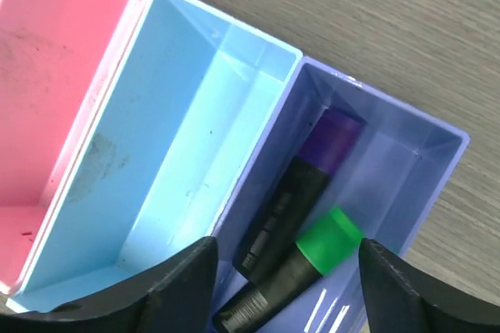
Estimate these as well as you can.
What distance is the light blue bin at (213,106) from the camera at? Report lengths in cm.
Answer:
22.3
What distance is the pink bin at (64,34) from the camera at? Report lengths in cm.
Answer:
20.4
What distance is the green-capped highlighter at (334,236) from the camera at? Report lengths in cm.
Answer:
19.7
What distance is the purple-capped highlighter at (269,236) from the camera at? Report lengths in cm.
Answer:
20.6
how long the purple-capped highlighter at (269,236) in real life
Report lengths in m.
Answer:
0.110
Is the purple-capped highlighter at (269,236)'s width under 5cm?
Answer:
Yes
